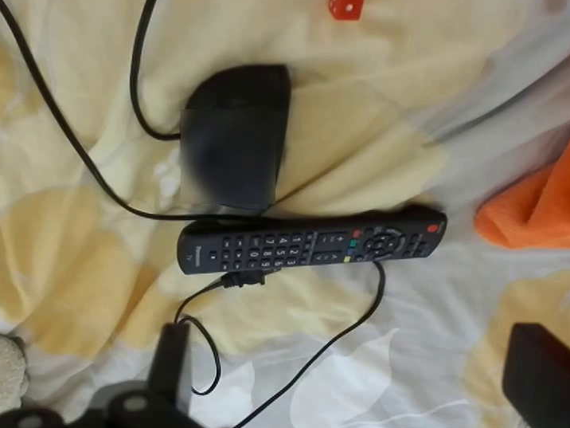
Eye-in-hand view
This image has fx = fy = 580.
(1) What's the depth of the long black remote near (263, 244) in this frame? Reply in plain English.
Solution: The depth of the long black remote near (263, 244) is 44.7 cm.
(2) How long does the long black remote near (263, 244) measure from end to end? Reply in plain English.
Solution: The estimated length of the long black remote near (263, 244) is 21.2 cm.
